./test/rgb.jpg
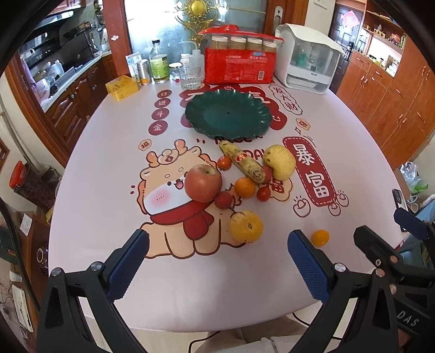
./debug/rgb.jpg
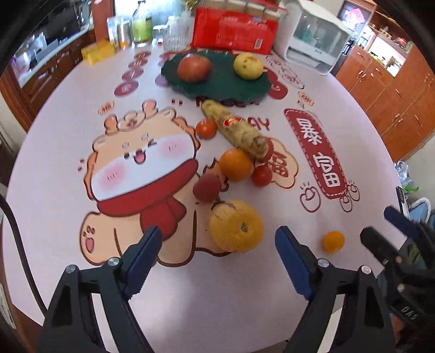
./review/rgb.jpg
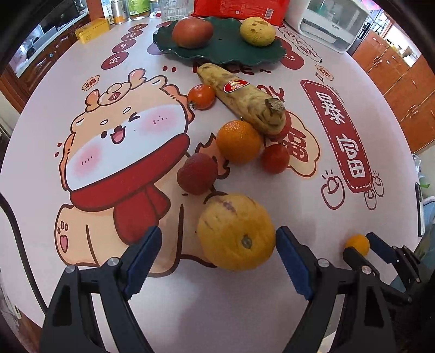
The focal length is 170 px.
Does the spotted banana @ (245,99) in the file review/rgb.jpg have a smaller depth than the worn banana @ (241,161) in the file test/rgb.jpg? yes
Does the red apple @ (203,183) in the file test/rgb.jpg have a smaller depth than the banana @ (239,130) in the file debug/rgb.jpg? no
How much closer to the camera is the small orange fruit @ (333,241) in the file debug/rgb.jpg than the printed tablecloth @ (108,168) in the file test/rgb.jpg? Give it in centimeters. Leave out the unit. 17.2
